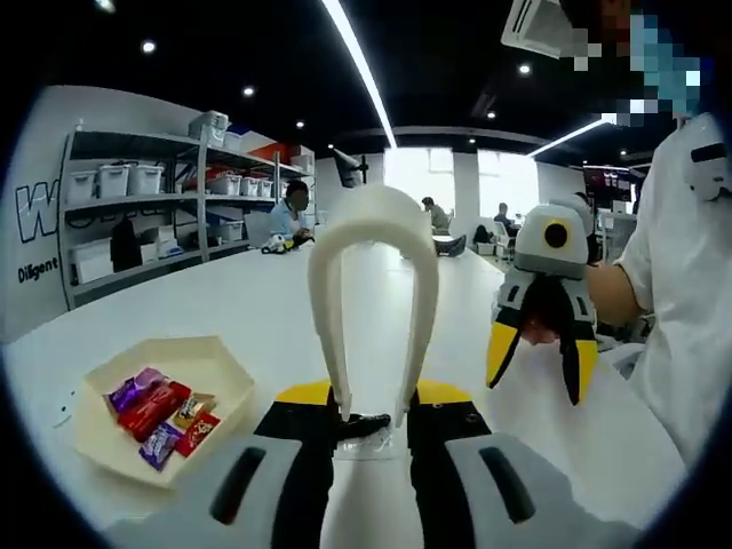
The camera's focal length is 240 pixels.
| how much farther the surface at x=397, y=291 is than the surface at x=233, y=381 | 30.4 centimeters |
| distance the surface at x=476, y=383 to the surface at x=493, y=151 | 630.7 centimeters |
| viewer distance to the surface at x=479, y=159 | 495.1 centimeters |
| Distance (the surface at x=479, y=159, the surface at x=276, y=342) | 612.6 centimeters |
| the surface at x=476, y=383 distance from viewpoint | 19.6 centimeters |
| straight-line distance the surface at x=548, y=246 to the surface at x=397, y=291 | 33.6 centimeters |
